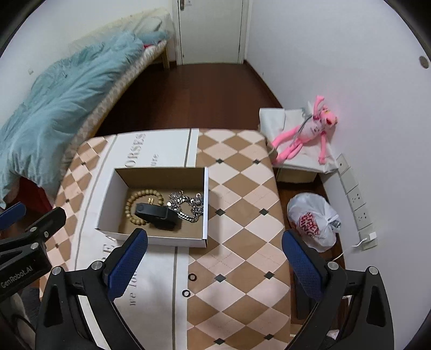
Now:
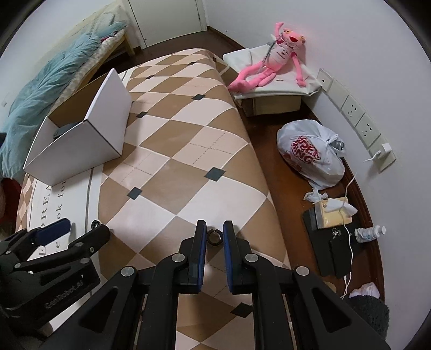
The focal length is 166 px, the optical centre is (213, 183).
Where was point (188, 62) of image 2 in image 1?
[254, 159]
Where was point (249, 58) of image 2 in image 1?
[283, 120]
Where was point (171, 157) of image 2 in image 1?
[246, 260]
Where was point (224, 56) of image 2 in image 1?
[260, 111]
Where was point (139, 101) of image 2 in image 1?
[215, 193]
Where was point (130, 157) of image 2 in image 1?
[215, 250]
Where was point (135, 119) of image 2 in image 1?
[215, 214]
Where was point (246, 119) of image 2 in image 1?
hidden
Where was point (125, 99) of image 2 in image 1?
[208, 193]
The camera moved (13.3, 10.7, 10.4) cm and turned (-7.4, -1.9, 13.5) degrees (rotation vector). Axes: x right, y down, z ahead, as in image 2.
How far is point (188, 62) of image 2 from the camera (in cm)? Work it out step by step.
In image 1: (254, 159)
Lens distortion: too large to triangulate
Estimated depth ≈ 25.8 cm
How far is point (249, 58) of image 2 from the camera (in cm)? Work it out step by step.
In image 1: (283, 120)
Lens distortion: too large to triangulate
Estimated depth ≈ 67.3 cm
